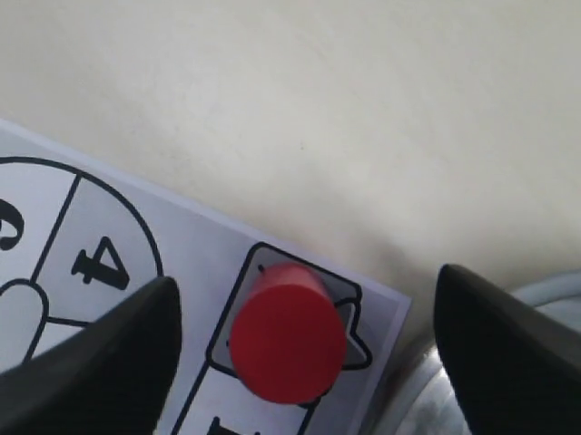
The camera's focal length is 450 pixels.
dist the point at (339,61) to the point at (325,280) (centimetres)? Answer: 9.2
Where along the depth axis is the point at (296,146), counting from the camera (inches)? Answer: 7.4
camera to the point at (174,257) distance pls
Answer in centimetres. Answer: 18.4
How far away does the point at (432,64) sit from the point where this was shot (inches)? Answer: 7.5
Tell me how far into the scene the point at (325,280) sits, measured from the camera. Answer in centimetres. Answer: 18.5
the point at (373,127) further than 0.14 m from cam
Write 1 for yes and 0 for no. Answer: 1
